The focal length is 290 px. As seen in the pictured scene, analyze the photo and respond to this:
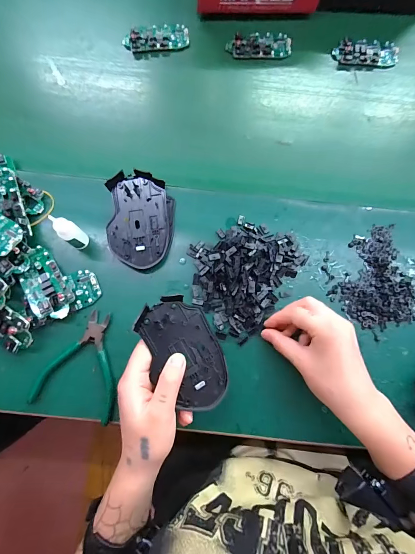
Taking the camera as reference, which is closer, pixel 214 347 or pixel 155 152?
pixel 214 347

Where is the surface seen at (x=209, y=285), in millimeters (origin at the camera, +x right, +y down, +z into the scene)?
(3, 11, 359)

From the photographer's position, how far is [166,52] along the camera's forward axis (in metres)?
0.450

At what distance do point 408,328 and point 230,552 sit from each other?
308 millimetres

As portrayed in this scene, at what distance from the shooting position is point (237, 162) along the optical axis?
419 millimetres

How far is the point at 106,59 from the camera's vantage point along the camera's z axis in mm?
445

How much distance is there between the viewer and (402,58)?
1.516 feet

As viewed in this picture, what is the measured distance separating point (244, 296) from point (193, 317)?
0.269 feet

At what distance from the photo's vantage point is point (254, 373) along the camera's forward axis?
346 mm

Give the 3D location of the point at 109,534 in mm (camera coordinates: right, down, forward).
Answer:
(-90, 237, 270)

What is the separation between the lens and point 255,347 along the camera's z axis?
0.351 meters

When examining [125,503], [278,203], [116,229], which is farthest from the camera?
[278,203]

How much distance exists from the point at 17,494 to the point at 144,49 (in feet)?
4.486

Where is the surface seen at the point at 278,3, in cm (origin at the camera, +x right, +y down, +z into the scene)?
(10.6, -41.1, 44.3)

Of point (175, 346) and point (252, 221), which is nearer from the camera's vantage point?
point (175, 346)

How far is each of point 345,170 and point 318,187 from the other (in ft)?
0.146

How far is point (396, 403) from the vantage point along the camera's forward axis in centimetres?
35.4

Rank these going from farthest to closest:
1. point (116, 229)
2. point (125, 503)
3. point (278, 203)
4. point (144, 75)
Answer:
point (144, 75) → point (278, 203) → point (116, 229) → point (125, 503)

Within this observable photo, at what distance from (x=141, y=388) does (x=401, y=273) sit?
0.344m

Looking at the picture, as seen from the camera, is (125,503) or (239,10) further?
(239,10)

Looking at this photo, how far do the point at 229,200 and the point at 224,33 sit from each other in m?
0.285

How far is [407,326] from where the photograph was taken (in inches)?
14.29

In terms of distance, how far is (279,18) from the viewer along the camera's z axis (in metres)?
0.474
